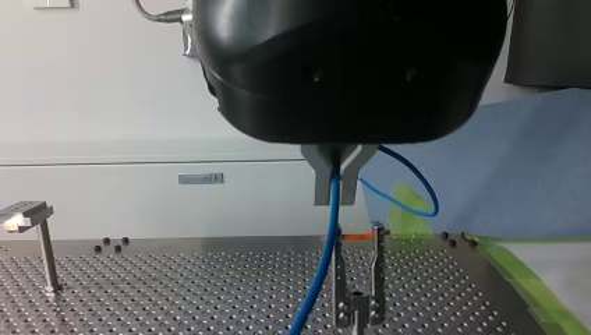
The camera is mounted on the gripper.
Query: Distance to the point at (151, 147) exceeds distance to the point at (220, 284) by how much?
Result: 70.4 cm.
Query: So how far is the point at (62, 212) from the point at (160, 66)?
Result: 51.4 cm.
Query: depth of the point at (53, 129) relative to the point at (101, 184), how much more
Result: 23.0 cm.
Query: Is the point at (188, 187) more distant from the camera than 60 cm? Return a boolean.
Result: True
